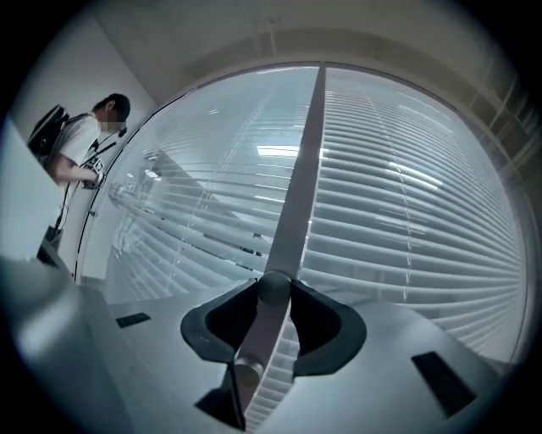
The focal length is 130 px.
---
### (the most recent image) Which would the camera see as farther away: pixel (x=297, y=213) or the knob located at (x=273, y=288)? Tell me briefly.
Pixel (x=297, y=213).

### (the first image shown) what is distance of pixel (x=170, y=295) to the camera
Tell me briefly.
It's roughly 14.8 cm from the lens.

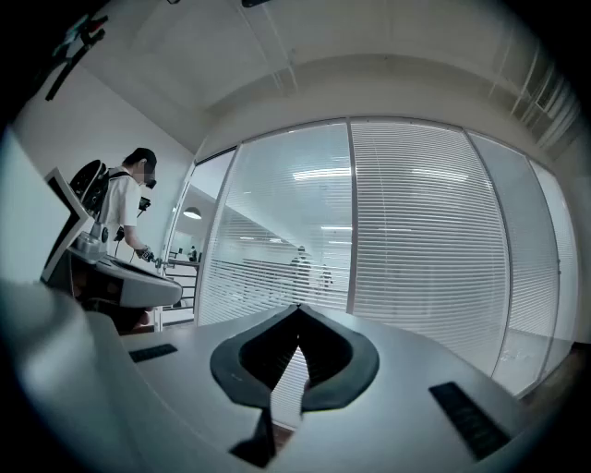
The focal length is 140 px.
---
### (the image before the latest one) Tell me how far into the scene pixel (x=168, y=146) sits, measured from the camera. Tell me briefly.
Close to 34.6 cm.

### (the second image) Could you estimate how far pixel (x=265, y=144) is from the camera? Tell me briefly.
That's 110.3 cm.

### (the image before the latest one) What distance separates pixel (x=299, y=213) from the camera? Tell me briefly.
It's about 13.7 cm away.

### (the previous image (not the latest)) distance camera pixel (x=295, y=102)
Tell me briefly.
Around 27.1 cm.

